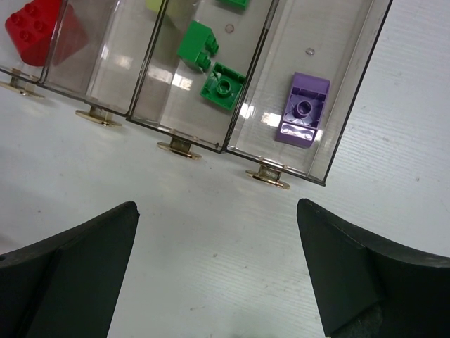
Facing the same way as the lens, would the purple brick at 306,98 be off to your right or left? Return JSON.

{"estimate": "right"}

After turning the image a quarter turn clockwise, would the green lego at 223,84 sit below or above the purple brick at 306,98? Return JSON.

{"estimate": "above"}

